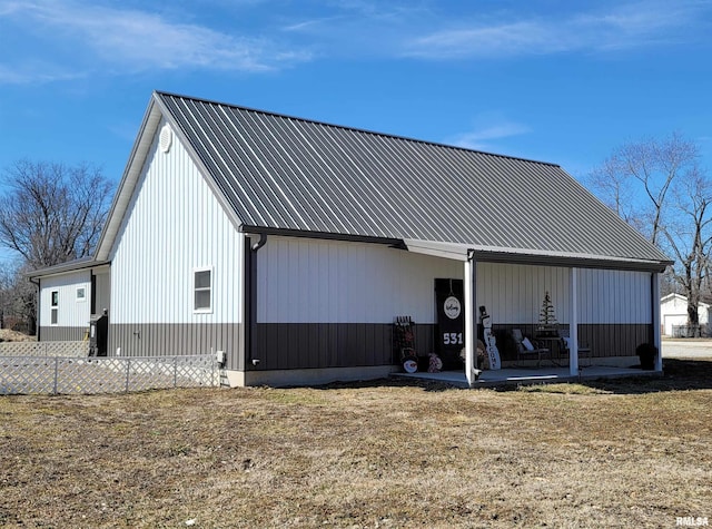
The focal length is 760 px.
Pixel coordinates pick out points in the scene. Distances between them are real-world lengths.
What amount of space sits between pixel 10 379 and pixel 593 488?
31.8 feet

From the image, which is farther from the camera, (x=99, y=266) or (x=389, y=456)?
(x=99, y=266)

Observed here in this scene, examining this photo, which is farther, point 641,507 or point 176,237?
point 176,237

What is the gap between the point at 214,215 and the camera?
1438 cm

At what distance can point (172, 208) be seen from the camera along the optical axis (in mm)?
16000

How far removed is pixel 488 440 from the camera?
8.37 meters

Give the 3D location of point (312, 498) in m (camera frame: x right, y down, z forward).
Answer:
(-0.34, 1.82, 5.88)

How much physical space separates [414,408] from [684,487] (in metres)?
5.00

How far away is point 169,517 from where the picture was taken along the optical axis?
536 cm

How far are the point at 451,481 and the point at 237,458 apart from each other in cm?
217

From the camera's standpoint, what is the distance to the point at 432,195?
1748 cm

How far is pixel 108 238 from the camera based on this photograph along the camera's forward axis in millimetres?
19125

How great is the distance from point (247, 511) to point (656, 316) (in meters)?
13.9

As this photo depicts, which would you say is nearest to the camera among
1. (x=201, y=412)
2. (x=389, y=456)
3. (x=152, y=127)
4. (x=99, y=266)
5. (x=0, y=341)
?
(x=389, y=456)

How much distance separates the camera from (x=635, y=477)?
658cm

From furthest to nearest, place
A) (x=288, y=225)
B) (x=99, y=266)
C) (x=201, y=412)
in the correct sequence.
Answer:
(x=99, y=266) > (x=288, y=225) > (x=201, y=412)

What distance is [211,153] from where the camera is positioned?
49.1 feet

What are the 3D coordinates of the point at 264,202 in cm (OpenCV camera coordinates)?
(-170, -116, 1402)

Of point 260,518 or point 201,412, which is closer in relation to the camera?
point 260,518

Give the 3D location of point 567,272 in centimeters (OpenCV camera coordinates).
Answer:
(509, 19, 1814)

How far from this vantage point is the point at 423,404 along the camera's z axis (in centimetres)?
1120

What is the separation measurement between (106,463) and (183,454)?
2.45ft

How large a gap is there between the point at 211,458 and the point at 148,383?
21.1 feet
